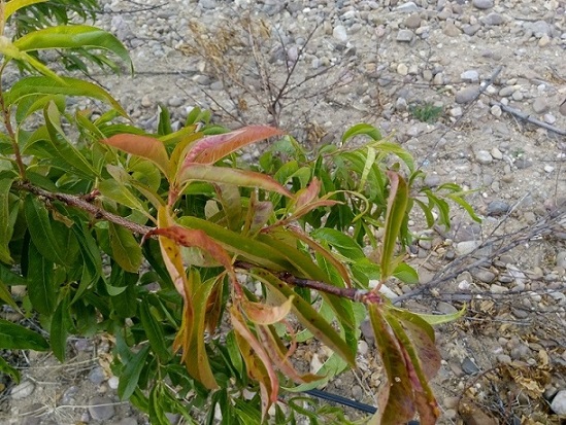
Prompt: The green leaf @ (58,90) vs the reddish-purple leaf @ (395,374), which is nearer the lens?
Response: reddish-purple leaf

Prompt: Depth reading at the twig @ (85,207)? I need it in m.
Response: 1.126

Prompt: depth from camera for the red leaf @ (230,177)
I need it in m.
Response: 0.923

